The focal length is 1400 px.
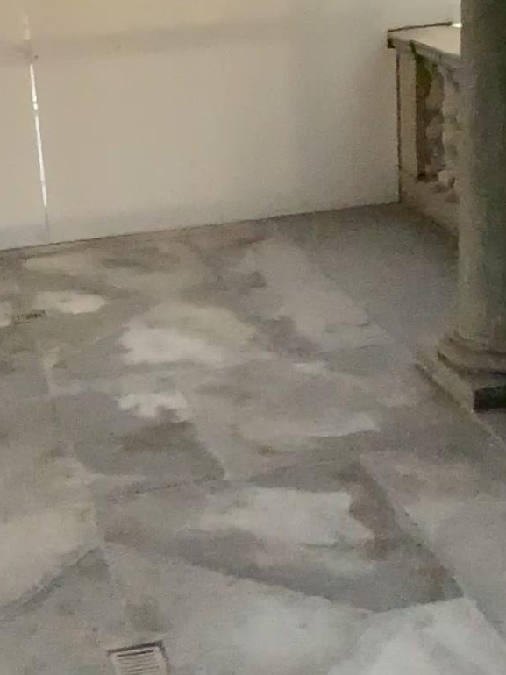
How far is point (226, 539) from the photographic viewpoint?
4.50 meters

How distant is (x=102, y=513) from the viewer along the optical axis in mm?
4706

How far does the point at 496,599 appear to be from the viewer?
4052 millimetres

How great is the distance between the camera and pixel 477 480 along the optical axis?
476 cm

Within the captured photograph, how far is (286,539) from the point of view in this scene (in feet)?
14.7
